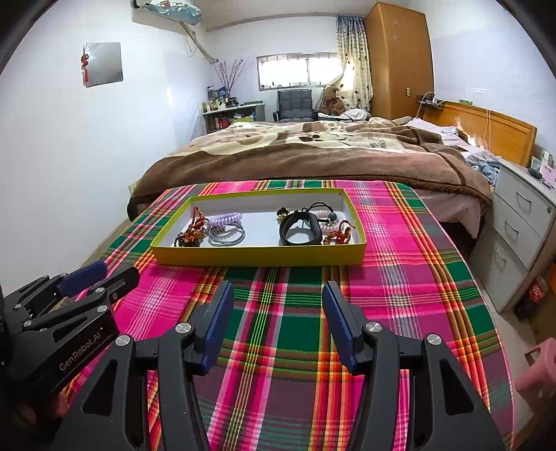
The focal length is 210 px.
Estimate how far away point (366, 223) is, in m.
0.31
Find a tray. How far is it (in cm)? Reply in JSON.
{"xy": [261, 248], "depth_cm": 23.6}
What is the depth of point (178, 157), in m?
0.88
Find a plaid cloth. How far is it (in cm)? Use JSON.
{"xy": [278, 389], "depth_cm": 13.7}
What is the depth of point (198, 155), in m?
0.87
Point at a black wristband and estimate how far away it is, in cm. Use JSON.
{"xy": [292, 218], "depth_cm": 30.9}
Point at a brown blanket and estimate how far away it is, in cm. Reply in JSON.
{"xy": [358, 154], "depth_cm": 81.7}
